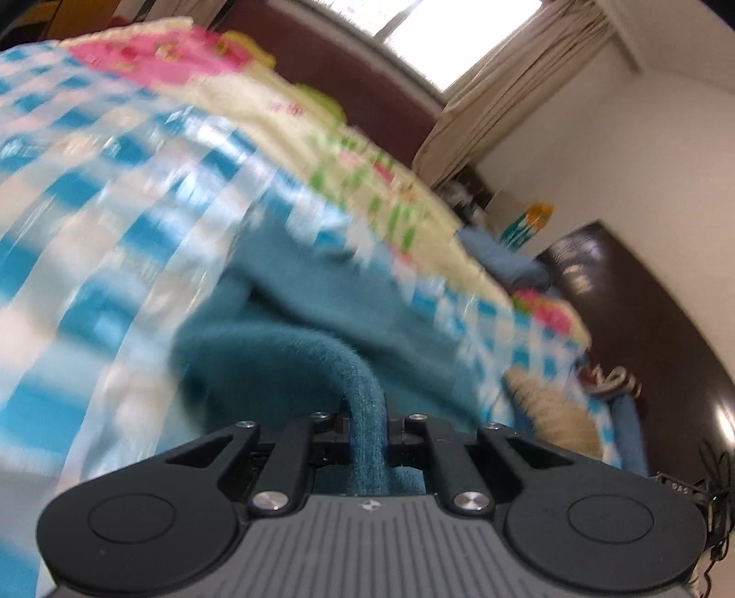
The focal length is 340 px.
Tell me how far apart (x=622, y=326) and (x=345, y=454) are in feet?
4.651

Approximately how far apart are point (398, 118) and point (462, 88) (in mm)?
509

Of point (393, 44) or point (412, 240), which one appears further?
point (393, 44)

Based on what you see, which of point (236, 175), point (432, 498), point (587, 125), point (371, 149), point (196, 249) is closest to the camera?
point (432, 498)

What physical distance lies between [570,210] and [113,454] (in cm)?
214.1

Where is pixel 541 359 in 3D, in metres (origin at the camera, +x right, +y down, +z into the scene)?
(0.443, 0.102, 0.804)

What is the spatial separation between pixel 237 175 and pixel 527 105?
224.8 centimetres

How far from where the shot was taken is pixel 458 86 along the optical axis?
6.228ft

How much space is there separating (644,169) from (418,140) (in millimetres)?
1413

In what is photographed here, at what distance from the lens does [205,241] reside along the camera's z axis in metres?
0.336

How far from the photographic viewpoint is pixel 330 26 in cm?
157.4

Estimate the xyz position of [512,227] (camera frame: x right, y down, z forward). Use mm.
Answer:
(901, -586, 1988)

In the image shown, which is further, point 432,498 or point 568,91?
point 568,91

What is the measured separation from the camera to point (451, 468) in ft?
0.242

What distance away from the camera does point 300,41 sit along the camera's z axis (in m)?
1.523

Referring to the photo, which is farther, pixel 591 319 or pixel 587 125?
pixel 587 125

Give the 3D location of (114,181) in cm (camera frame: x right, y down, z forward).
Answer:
(-27.3, -14.8, 26.9)

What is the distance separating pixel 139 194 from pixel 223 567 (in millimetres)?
379

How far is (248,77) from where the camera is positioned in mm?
838

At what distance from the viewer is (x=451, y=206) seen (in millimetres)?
1999

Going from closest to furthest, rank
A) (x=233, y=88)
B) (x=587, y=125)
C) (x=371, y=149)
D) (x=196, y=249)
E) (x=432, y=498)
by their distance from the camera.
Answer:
1. (x=432, y=498)
2. (x=196, y=249)
3. (x=233, y=88)
4. (x=371, y=149)
5. (x=587, y=125)

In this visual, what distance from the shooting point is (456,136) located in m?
1.898

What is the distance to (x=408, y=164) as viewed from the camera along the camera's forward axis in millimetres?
2034
